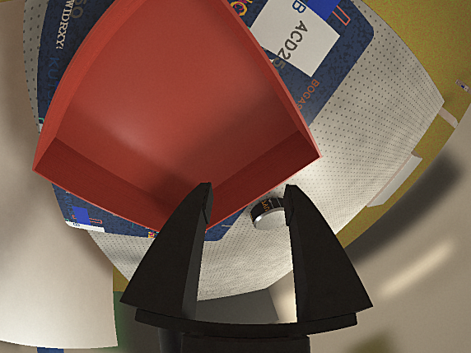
* **lateral correction for the surface at (131, 219):** left
* **the bin at (171, 109) sideways distance from gripper:** 9.1 cm left
* **gripper advance to level with the bin at (171, 109):** 11.8 cm
